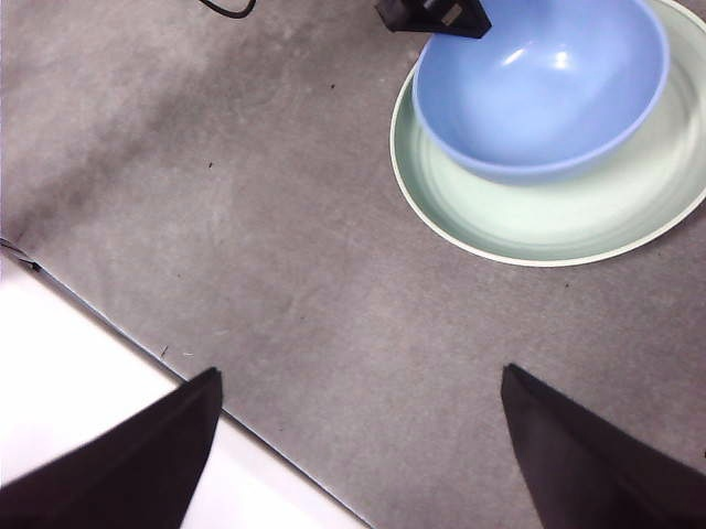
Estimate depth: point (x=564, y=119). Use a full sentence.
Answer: The range from the camera to point (x=564, y=119) is 0.328 m.
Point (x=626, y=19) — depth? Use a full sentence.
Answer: In this image, the depth of point (x=626, y=19) is roughly 0.289 m.
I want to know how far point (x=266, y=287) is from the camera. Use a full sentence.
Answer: The camera sees point (x=266, y=287) at a depth of 0.365 m.
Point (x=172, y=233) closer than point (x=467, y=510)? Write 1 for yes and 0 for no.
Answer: 0
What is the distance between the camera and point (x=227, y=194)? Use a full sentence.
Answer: The z-distance from the camera to point (x=227, y=194) is 0.405 m.
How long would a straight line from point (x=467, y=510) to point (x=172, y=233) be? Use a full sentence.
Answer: Going straight from point (x=467, y=510) to point (x=172, y=233) covers 0.301 m.
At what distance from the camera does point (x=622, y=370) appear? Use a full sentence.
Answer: Seen from the camera, point (x=622, y=370) lies at a depth of 0.271 m.
